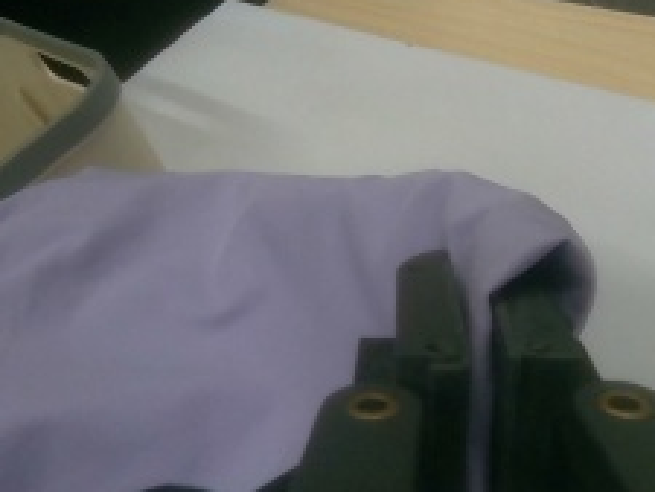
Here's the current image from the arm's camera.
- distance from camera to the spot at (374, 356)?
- 8.5 centimetres
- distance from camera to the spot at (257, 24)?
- 50.2 centimetres
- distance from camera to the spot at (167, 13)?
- 133.0 centimetres
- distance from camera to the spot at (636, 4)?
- 142.5 centimetres
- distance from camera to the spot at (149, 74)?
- 50.8 centimetres
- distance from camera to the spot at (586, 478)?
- 6.1 centimetres
